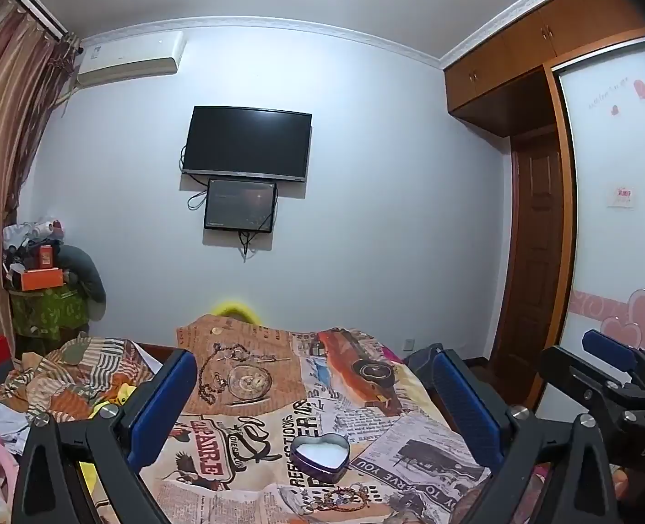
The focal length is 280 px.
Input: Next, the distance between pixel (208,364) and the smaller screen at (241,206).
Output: They're about 99.6 cm apart.
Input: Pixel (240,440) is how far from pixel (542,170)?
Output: ~243.4 cm
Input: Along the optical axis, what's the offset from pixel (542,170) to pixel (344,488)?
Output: That's about -127.6 cm.
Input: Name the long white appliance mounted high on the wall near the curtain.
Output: It is an air conditioner.
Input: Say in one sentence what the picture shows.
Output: It shows a bedroom with a patterned bed and wall-mounted screens, seen between black and blue robotic grippers.
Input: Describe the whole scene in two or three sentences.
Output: A bedroom with pale walls has a bed covered in a newspaper-print bedspread, with an open heart-shaped box lying on it. Two dark screens hang on the wall, an air conditioner is mounted at the upper left, and there is a brown wooden door on the right. Black and blue gripper arms reach in from both sides of the view.
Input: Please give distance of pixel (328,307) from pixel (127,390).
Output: About 131.6 cm, straight-line.
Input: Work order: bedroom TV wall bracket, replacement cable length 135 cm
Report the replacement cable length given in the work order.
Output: 135 cm
